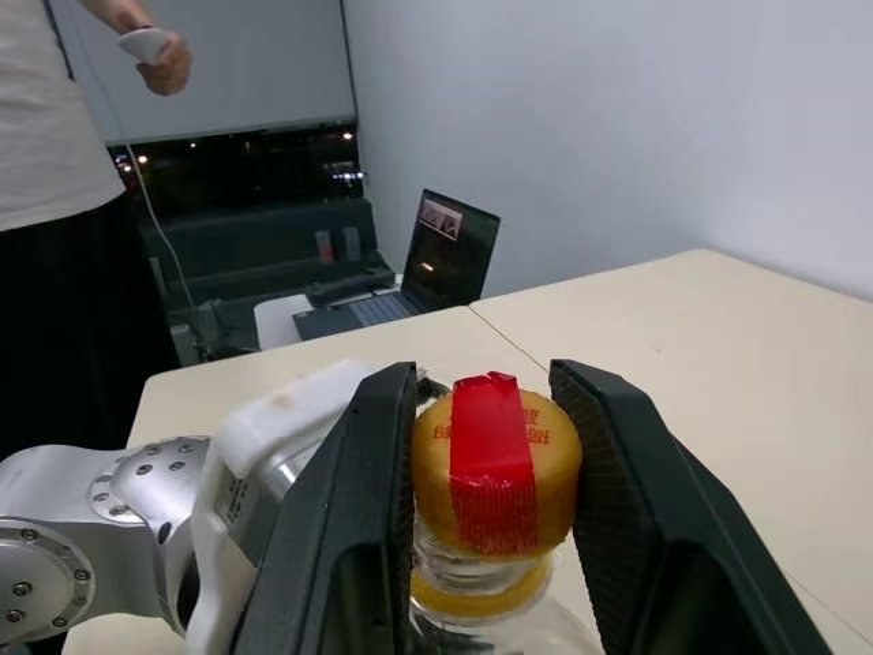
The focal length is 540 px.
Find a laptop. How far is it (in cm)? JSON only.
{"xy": [453, 235], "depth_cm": 91.5}
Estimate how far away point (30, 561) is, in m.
0.18
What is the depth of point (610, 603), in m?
0.07
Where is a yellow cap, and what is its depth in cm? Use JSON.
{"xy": [553, 440], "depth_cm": 7.9}
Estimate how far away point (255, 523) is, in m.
0.12
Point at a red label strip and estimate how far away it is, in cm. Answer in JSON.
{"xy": [493, 481], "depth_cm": 7.2}
